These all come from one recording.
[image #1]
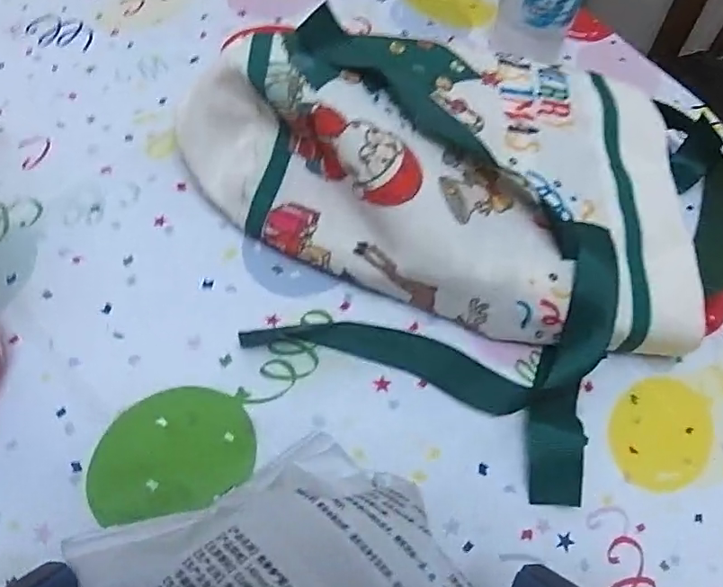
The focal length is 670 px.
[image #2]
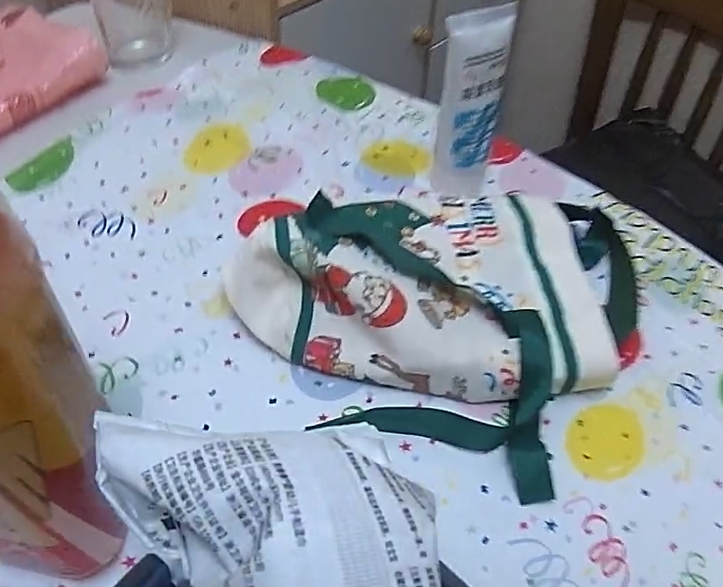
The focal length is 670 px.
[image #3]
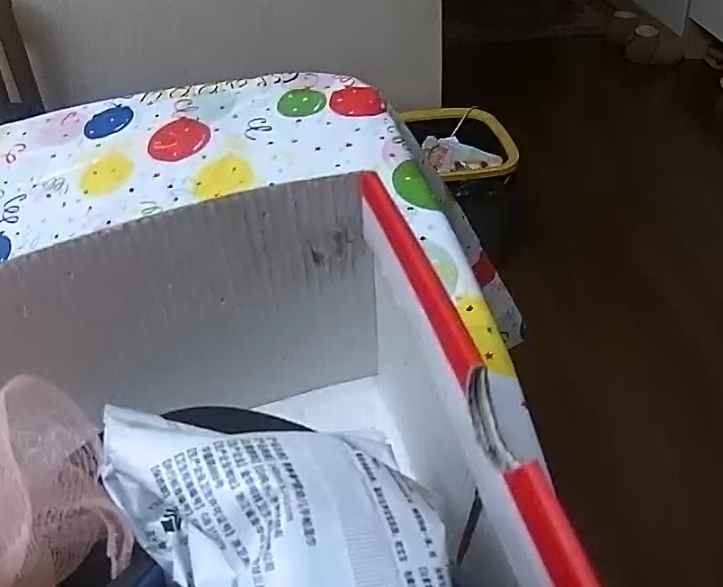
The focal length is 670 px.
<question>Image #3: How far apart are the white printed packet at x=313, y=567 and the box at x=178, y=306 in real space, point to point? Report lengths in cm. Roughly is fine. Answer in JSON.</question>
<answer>{"estimate_cm": 13}</answer>
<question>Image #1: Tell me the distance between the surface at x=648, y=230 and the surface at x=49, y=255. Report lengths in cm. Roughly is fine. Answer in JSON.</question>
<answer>{"estimate_cm": 19}</answer>
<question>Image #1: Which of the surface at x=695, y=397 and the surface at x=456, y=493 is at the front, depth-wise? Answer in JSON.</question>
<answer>{"estimate": "surface at x=456, y=493"}</answer>
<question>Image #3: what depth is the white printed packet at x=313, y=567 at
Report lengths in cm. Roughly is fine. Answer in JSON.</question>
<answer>{"estimate_cm": 11}</answer>
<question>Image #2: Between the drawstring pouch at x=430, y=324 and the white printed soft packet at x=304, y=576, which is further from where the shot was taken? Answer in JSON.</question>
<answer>{"estimate": "drawstring pouch"}</answer>
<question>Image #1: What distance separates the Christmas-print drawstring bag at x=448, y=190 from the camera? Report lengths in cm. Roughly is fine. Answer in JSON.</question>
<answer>{"estimate_cm": 19}</answer>
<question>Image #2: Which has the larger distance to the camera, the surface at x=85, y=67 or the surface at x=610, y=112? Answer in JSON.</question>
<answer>{"estimate": "surface at x=610, y=112"}</answer>
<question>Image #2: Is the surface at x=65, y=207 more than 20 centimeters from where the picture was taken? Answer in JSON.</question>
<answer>{"estimate": true}</answer>
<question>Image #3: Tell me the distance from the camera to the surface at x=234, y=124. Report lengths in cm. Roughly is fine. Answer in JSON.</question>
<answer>{"estimate_cm": 43}</answer>
